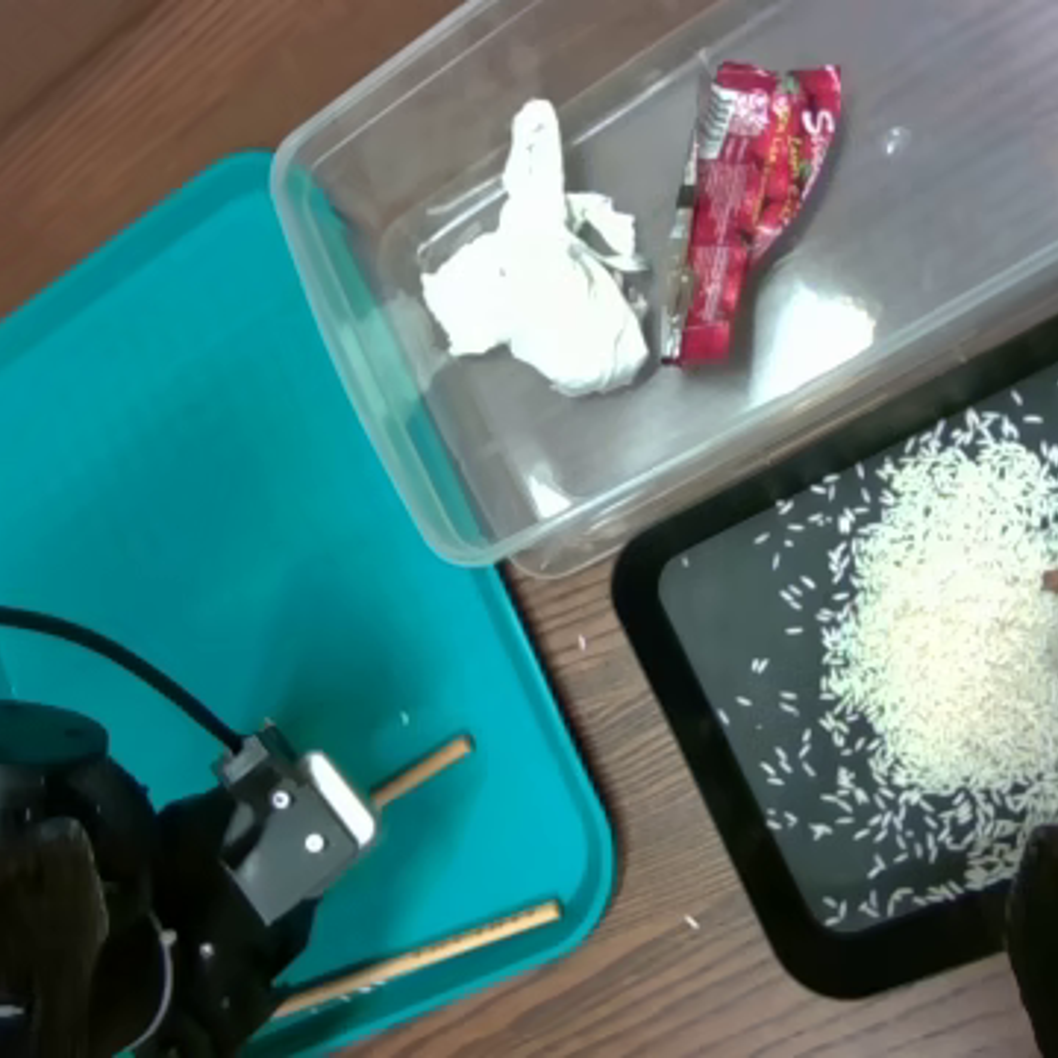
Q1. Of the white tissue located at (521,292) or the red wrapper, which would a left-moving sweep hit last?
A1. the white tissue

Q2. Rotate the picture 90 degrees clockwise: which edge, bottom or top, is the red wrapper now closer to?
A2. bottom

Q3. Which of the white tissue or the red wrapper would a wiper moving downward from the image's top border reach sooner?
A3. the red wrapper

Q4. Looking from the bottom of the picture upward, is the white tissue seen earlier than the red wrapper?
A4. yes

